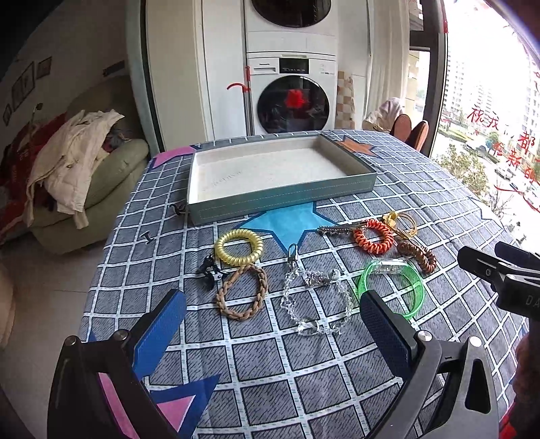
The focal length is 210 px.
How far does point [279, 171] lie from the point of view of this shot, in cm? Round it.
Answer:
37 cm
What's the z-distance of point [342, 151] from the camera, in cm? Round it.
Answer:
39 cm
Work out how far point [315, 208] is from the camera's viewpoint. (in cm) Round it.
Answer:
29 cm
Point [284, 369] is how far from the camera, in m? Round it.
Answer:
0.14 m
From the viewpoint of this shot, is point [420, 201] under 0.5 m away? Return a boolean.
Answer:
true
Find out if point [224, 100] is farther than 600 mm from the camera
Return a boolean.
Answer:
true
